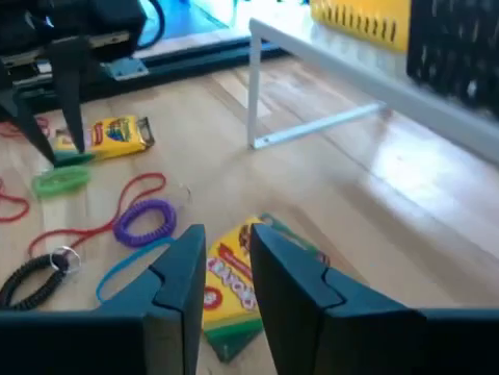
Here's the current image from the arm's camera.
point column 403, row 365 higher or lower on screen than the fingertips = lower
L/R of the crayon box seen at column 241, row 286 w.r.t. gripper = right
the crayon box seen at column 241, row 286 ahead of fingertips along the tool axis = 10 cm
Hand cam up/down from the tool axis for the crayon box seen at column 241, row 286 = down
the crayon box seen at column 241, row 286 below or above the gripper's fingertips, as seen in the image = below
